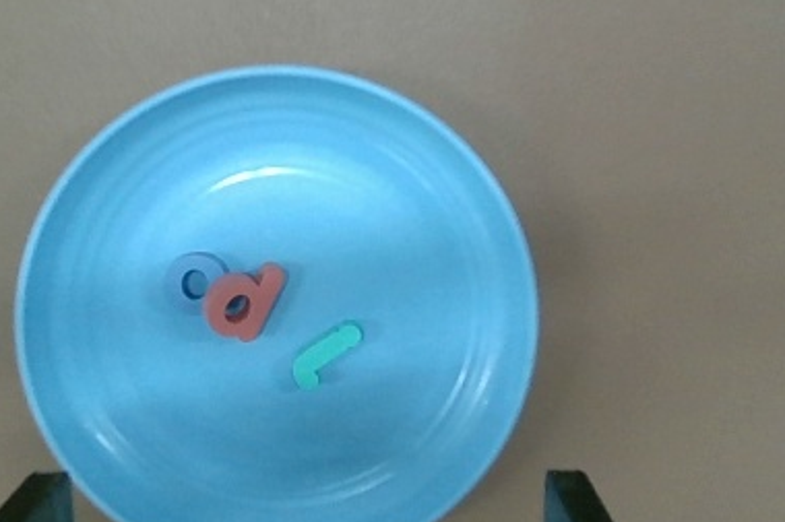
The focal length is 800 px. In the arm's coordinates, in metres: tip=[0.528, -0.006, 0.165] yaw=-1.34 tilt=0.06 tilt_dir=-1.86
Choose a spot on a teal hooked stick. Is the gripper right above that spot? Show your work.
Teal hooked stick: at (348, 333)
Where the gripper would land: (316, 292)
Error right in the picture ≈ 0.012 m
Error up in the picture ≈ -0.016 m
Picture right, in the arm's axes = (cos(yaw), sin(yaw)) = (cos(-1.34), sin(-1.34)) = (0.229, -0.973)
Picture up, in the arm's axes = (-sin(yaw), cos(yaw)) = (0.973, 0.229)
Move = error right · picture right + error up · picture up = 0.012 · (0.229, -0.973) + (-0.016) · (0.973, 0.229) = (-0.013, -0.015) m
Target = tip + move = (0.528, -0.006) + (-0.013, -0.015) = (0.515, -0.021) m
Distance to move = √((-0.013)² + (-0.015)²) = 0.01985 m
Lined up (within 0.02 m)? 0.01985 < 0.02, so yes
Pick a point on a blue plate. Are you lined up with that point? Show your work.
Blue plate: at (310, 172)
Where the gripper would land: (316, 292)
Error right in the picture ≈ -0.002 m
Error up in the picture ≈ 0.050 m
Picture right, in the arm's axes = (cos(yaw), sin(yaw)) = (cos(-1.34), sin(-1.34)) = (0.229, -0.973)
Picture up, in the arm's axes = (-sin(yaw), cos(yaw)) = (0.973, 0.229)
Move = error right · picture right + error up · picture up = -0.002 · (0.229, -0.973) + 0.050 · (0.973, 0.229) = (0.048, 0.013) m
Target = tip + move = (0.528, -0.006) + (0.048, 0.013) = (0.576, 0.007) m
Distance to move = √(0.048² + 0.013²) = 0.050 m
Lined up (within 0.02 m)? 0.050 ≥ 0.02, so no
